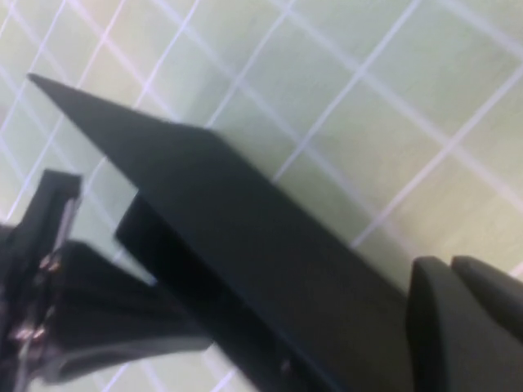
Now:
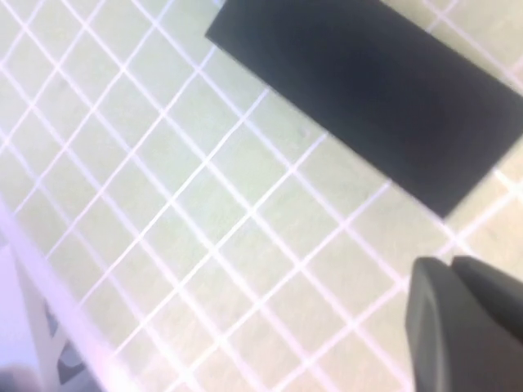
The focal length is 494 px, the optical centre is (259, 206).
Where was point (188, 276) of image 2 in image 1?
out of view
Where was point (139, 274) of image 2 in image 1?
out of view
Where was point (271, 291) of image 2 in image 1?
out of view
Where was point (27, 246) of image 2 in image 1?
out of view
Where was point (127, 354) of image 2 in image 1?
out of view
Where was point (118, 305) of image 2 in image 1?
out of view
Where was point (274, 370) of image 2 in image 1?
out of view
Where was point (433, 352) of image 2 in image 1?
on the gripper
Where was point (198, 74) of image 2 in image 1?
hidden
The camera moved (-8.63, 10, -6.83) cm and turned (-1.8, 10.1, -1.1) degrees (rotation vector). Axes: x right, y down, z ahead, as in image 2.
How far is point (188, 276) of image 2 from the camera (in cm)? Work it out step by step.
Same point in image 1: out of view, so can't triangulate
Depth by eye ≈ 35.8 cm
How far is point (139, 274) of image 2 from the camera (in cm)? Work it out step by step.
Same point in image 1: out of view, so can't triangulate
Depth by eye ≈ 37.6 cm
